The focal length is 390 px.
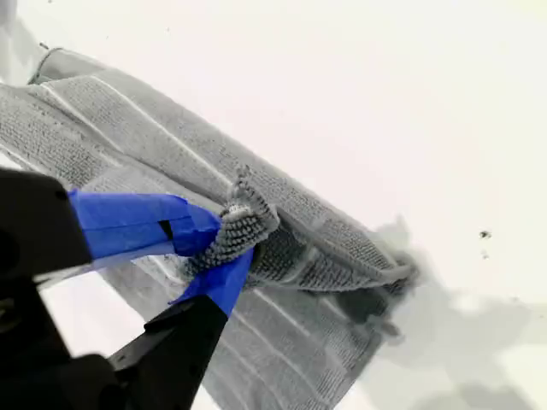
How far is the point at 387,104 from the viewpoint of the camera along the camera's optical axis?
182 mm

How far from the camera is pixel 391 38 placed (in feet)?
0.58

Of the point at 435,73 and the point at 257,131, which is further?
the point at 257,131

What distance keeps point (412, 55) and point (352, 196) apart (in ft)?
0.23

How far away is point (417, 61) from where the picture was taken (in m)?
0.17

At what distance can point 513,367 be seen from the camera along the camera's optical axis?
6.70 inches

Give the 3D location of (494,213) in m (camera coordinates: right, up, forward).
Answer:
(0.093, -0.004, 0.166)

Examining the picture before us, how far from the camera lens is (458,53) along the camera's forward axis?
162 millimetres

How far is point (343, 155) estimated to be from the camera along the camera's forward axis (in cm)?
19.9

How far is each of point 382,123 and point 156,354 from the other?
5.78 inches

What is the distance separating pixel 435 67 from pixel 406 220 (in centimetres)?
7.0

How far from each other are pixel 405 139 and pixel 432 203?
1.27 inches

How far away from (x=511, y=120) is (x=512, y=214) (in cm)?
3.9

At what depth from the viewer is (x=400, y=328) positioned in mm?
195

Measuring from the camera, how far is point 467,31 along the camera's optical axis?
0.520 feet

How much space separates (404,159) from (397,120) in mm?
19

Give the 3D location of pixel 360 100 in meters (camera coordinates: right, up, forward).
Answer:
(0.041, 0.051, 0.189)

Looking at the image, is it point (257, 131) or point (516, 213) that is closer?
point (516, 213)

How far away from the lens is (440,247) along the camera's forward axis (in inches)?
7.08

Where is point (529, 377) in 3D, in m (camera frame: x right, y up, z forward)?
(0.110, -0.075, 0.167)
